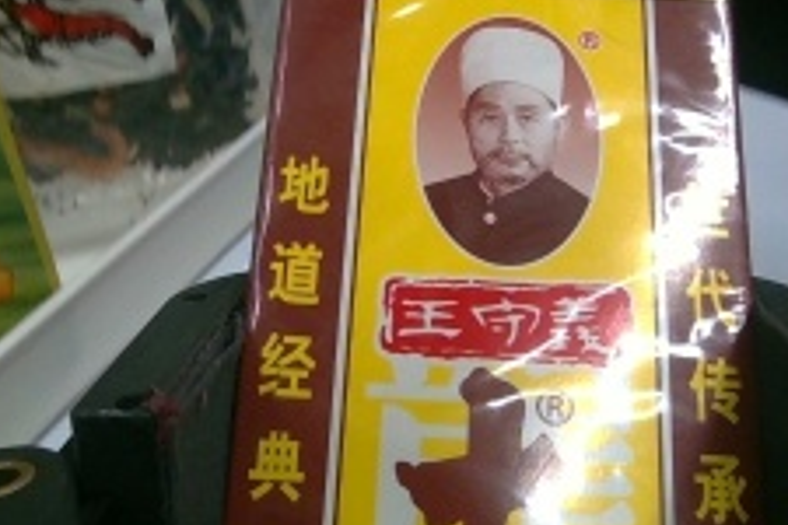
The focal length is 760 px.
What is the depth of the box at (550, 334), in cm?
7.9
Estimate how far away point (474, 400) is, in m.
0.076
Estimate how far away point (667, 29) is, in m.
0.089
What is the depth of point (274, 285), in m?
0.078
